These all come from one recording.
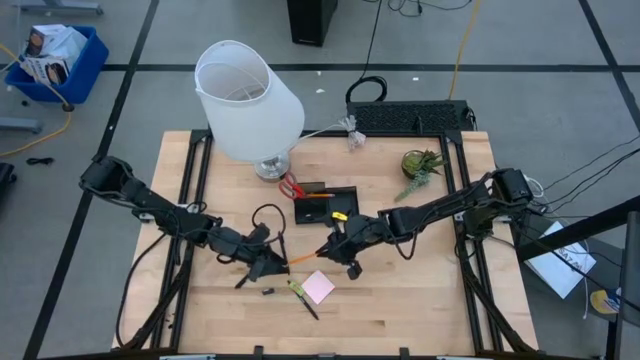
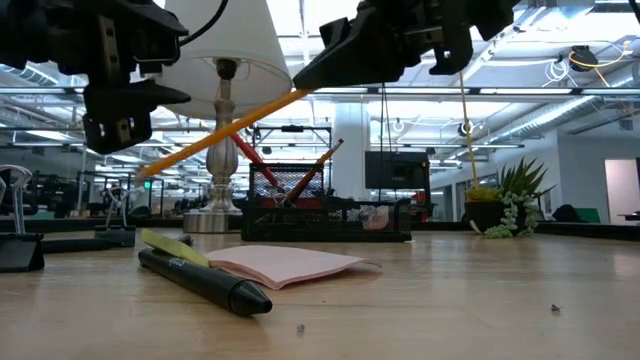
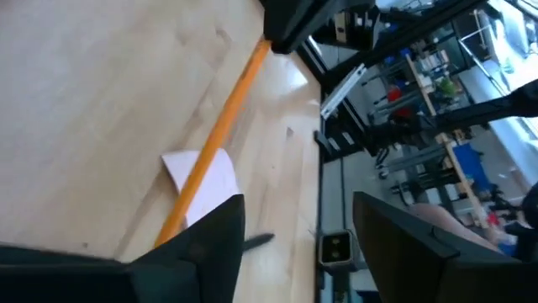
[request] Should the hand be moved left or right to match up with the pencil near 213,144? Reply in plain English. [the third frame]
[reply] The lateral correction needed for the pencil near 213,144 is to the left.
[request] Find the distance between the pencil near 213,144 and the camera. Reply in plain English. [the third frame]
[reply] The estimated depth of the pencil near 213,144 from the camera is 0.134 meters.
